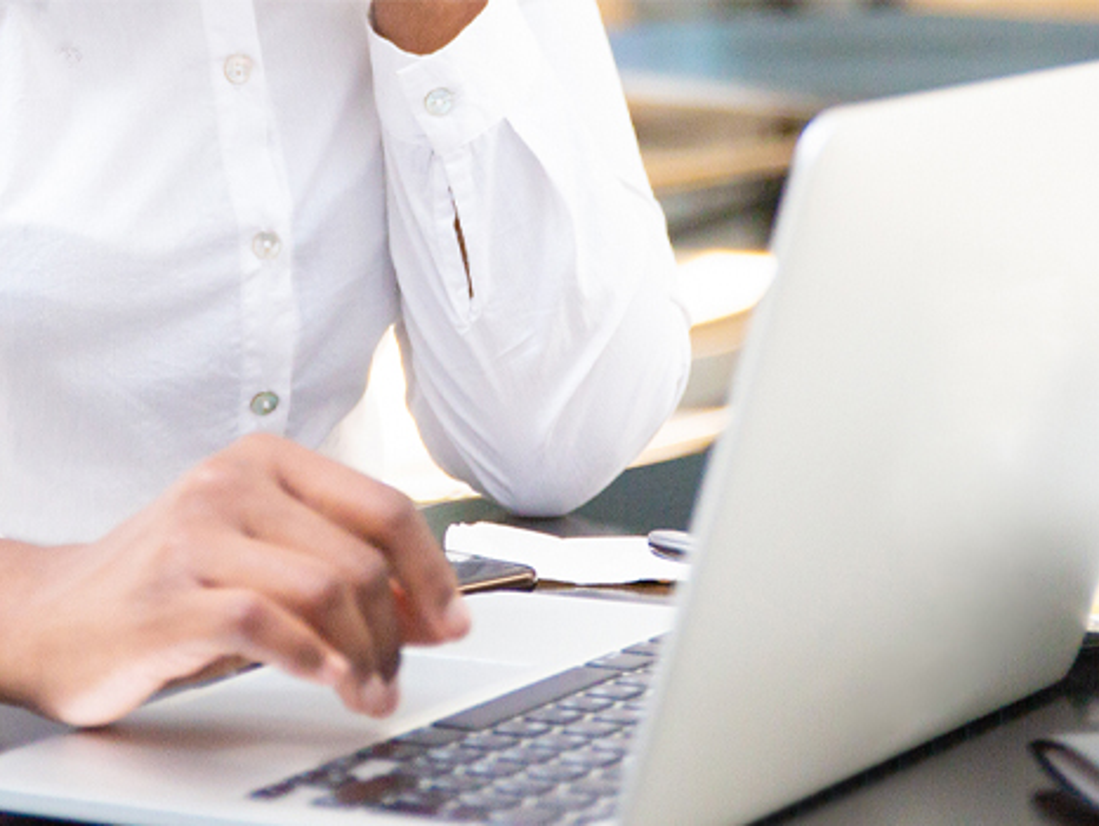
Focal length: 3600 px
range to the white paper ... 4.8 feet
